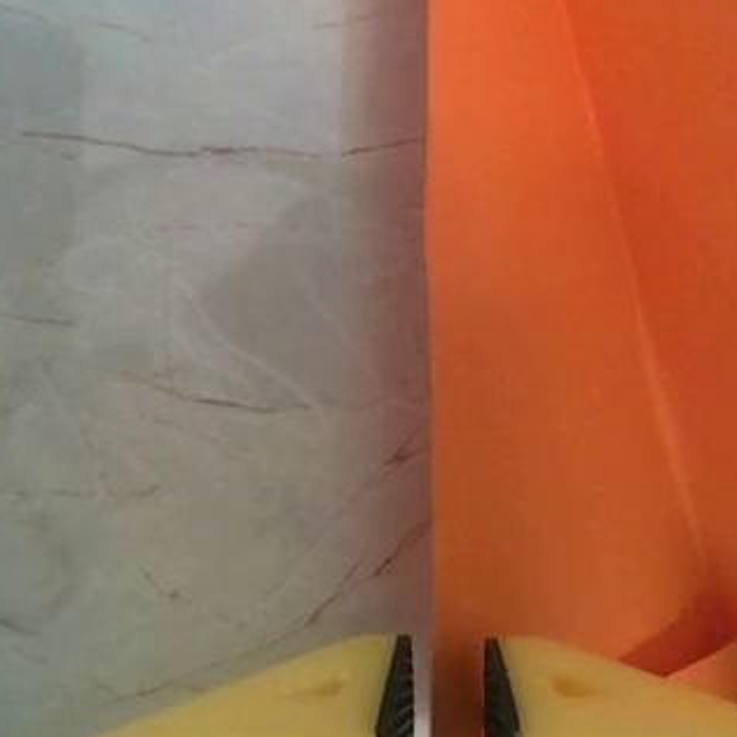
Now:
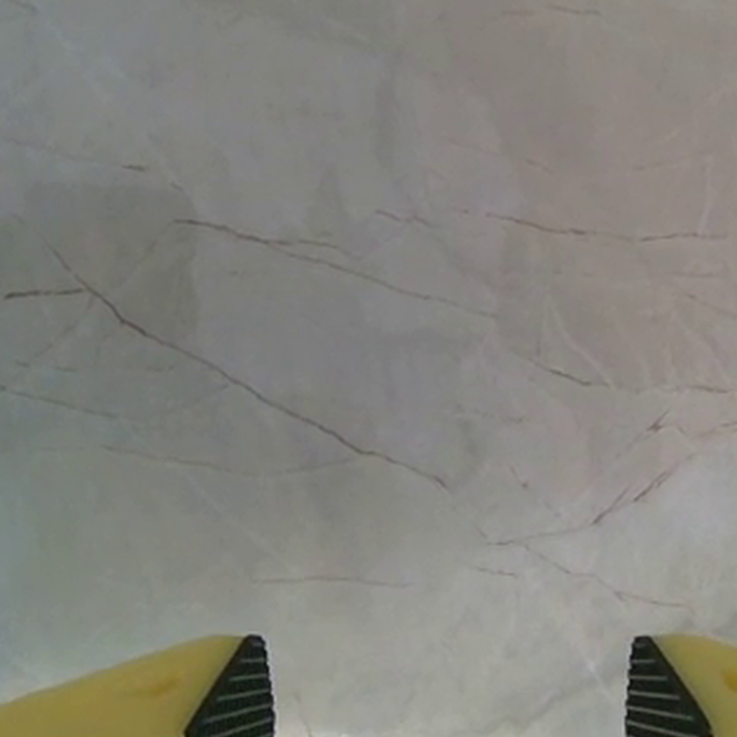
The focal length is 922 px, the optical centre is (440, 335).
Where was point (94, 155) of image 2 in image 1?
out of view
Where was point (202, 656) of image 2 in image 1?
on the gripper
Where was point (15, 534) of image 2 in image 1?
out of view
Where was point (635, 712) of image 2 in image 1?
on the gripper
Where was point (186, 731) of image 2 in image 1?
on the gripper
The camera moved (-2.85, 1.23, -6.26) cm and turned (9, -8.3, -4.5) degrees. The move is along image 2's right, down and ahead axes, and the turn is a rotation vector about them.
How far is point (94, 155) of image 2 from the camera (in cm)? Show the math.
Same point in image 1: out of view, so can't triangulate
Depth: about 12.1 cm
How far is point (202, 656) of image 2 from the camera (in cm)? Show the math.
Same point in image 1: it moves with the camera, so can't triangulate
Depth: about 8.3 cm
